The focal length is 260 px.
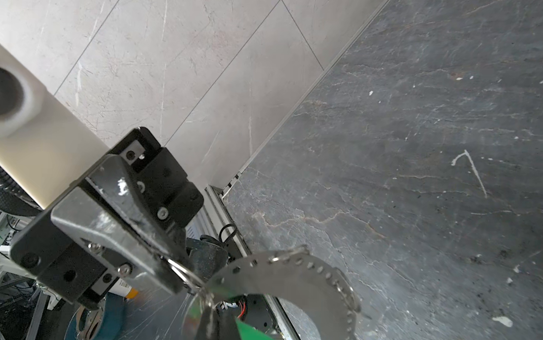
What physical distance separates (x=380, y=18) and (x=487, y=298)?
569mm

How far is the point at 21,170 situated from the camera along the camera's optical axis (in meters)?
0.109

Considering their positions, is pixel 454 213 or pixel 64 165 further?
pixel 454 213

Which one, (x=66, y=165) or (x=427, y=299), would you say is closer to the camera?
(x=66, y=165)

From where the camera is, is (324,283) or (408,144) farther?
(408,144)

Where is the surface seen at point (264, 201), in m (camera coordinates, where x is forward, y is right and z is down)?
(0.572, -0.022, 0.065)

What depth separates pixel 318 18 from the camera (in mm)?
696

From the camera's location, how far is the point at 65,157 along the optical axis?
4.91 inches

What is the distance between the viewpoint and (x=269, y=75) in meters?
0.690

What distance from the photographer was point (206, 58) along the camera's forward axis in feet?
1.948

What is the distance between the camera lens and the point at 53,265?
120 mm

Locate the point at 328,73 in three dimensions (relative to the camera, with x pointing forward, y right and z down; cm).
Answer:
(67.1, 12.9, -22.0)

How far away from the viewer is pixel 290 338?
1.297 feet

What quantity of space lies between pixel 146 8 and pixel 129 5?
34 millimetres

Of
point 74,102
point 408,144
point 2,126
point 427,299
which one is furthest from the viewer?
point 74,102

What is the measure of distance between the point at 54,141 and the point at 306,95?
2.255 ft

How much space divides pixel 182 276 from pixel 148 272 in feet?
0.042

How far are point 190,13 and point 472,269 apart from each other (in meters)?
0.617

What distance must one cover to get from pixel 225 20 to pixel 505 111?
0.509m

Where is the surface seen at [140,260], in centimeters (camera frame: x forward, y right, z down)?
(9.0, -5.1, 3.3)

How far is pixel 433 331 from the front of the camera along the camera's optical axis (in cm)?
32.3

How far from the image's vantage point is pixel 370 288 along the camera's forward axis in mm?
375

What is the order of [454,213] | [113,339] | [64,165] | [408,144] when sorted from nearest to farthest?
[64,165] → [454,213] → [408,144] → [113,339]
